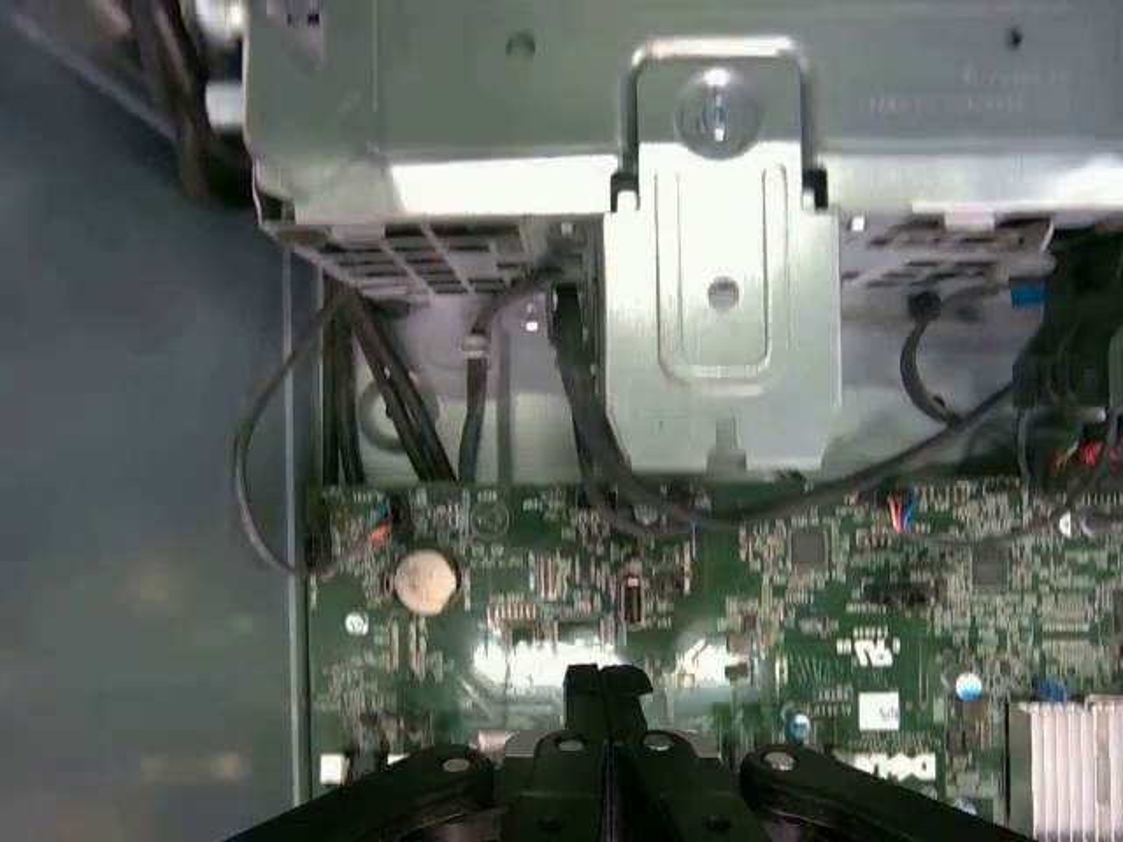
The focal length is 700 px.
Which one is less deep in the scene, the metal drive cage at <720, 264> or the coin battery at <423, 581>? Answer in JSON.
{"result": "metal drive cage"}
